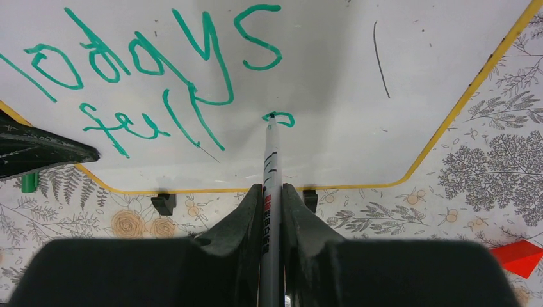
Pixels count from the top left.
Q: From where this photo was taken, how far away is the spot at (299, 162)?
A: I'd say 9.4 inches.
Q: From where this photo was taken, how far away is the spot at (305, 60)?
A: I'd say 5.8 inches.
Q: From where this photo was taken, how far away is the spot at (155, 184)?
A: I'd say 10.6 inches.
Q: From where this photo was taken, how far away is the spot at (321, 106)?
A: I'd say 7.0 inches.
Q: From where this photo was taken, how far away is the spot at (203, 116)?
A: I'd say 7.3 inches.
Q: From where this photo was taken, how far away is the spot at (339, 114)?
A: I'd say 7.2 inches.
